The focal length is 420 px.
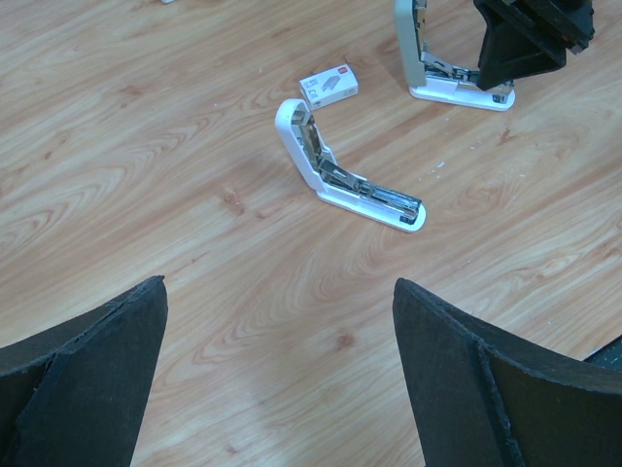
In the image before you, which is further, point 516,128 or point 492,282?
point 516,128

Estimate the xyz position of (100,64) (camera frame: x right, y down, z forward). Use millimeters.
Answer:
(-242, -194, 466)

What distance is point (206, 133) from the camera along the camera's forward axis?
0.438 meters

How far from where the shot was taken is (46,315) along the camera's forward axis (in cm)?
37.4

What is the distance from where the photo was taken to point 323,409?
352 mm

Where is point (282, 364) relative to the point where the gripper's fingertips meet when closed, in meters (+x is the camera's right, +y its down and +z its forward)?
(-0.014, 0.095, 0.215)

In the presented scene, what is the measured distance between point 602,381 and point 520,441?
0.055 ft

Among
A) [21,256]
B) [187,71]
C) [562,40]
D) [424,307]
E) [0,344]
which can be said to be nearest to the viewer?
[424,307]

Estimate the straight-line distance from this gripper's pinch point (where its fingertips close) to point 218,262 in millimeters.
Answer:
256

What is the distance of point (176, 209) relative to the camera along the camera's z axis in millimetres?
410

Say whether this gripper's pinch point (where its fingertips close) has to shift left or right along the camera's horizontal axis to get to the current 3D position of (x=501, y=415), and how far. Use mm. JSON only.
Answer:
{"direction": "right", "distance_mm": 47}

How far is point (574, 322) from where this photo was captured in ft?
1.242

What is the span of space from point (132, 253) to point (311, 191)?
184 millimetres

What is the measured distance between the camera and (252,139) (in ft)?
1.429

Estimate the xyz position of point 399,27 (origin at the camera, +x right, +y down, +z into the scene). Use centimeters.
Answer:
(7.7, -18.0, 37.4)

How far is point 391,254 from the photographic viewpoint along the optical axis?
0.397 metres

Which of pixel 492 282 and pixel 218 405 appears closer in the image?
pixel 218 405

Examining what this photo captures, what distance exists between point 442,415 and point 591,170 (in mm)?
415

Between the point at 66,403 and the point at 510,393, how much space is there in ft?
0.268

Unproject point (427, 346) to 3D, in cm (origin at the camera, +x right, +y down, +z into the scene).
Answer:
(3.2, 3.1, 11.8)

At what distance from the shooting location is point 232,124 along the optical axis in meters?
0.441

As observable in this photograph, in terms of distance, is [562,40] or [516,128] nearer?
[562,40]

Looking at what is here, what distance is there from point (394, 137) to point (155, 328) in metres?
0.359

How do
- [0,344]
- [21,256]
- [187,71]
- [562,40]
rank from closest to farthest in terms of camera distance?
[562,40], [0,344], [21,256], [187,71]

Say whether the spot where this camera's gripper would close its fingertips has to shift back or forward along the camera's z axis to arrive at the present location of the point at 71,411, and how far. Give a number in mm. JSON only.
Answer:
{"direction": "back", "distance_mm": 71}

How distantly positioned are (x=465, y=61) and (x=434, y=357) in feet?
1.442

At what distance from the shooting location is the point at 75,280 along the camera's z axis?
0.385m
